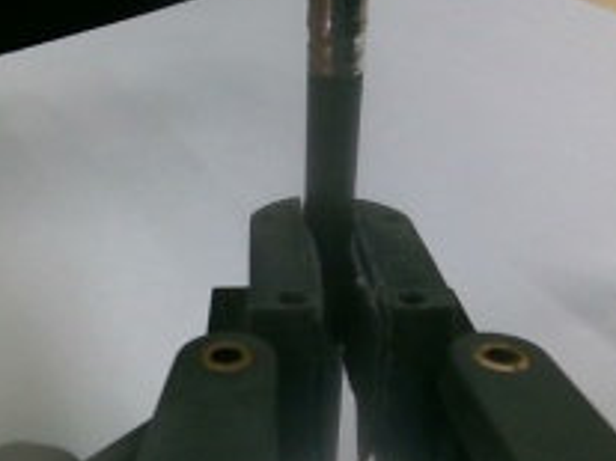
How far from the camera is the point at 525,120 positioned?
13.81 inches

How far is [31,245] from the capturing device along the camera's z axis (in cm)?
30.7

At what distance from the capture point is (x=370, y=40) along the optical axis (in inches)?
17.42

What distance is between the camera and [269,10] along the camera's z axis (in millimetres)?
499

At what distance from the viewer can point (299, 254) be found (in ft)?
0.295

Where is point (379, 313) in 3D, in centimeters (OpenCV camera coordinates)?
(0.9, 1.0, 8.0)

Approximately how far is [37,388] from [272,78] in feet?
0.807

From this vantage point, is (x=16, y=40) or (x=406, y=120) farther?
(x=16, y=40)

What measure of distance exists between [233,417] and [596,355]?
20.8 centimetres

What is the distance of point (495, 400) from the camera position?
6.3 centimetres

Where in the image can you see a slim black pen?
(331, 49)

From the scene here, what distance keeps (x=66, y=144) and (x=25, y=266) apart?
10.6 centimetres

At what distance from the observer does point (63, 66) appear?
18.02 inches

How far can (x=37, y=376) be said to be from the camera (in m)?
0.247

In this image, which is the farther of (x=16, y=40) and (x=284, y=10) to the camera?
(x=16, y=40)

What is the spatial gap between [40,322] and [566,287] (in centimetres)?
21.6

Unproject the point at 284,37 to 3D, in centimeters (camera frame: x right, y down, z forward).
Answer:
(-1.8, -13.9, 45.9)

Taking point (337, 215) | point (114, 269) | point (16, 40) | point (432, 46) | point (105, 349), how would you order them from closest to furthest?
point (337, 215), point (105, 349), point (114, 269), point (432, 46), point (16, 40)
